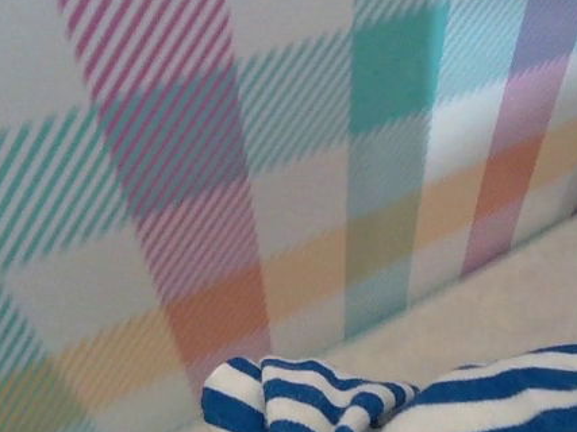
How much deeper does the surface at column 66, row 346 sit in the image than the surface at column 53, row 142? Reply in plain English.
About 8.8 centimetres further away.

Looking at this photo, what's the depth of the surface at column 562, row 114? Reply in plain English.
That's 57.1 centimetres.

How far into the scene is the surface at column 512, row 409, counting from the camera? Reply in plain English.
I'd say 6.6 centimetres.

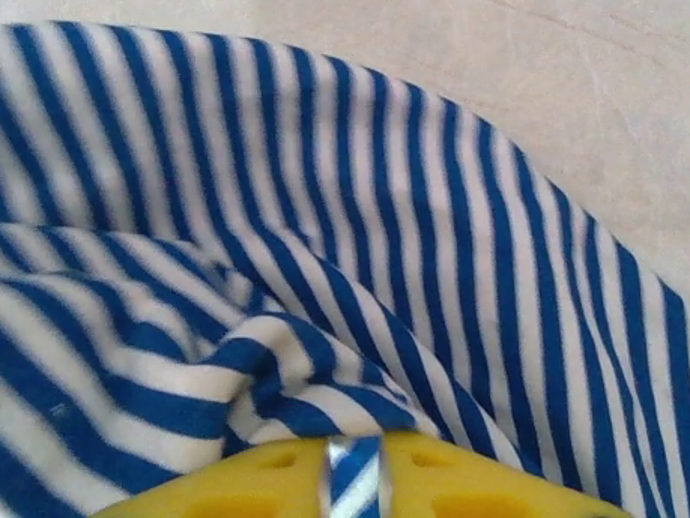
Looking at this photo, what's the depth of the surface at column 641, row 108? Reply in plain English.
That's 16.4 centimetres.

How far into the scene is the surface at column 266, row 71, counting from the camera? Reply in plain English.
I'd say 15.2 centimetres.

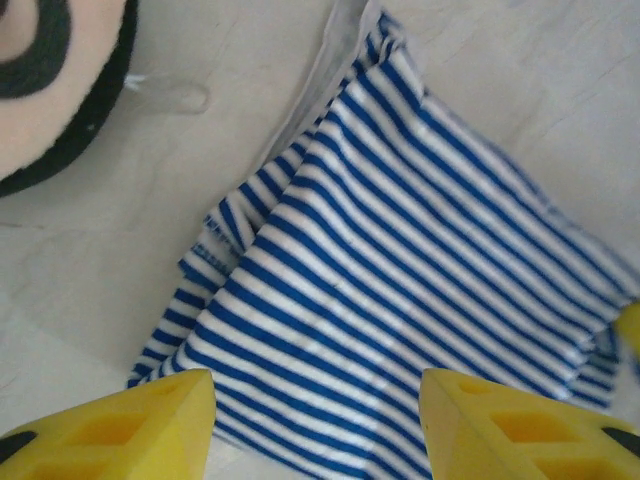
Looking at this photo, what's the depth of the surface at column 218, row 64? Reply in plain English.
That's 16.8 centimetres.

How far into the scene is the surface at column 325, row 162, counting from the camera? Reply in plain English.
I'd say 15.8 centimetres.

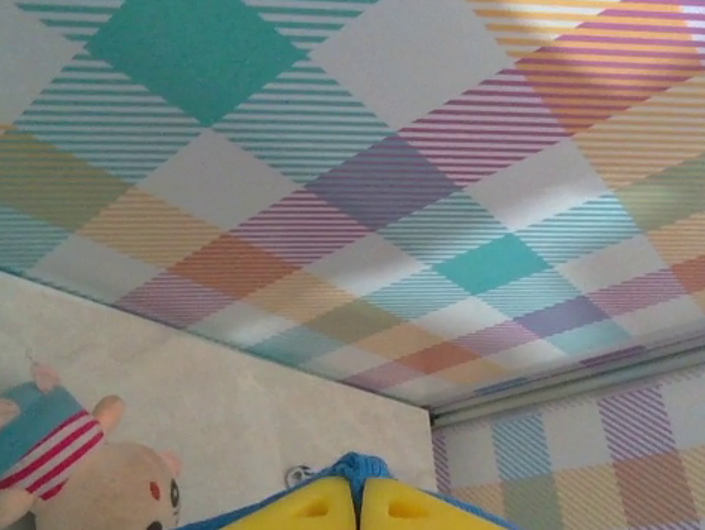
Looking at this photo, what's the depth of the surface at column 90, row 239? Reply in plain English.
That's 49.3 centimetres.

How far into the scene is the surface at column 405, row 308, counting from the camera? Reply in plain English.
I'd say 65.2 centimetres.

